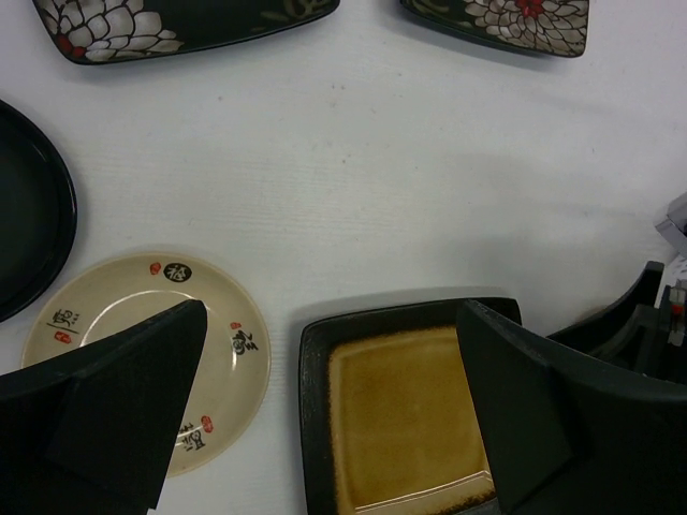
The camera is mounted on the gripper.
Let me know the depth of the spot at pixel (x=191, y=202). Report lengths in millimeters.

293 mm

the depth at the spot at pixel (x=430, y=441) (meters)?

0.35 m

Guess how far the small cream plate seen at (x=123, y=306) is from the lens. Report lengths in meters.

0.28 m

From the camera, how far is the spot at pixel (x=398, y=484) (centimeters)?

34 cm

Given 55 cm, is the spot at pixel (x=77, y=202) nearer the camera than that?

Yes

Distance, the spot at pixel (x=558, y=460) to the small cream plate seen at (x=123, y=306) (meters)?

0.27 m

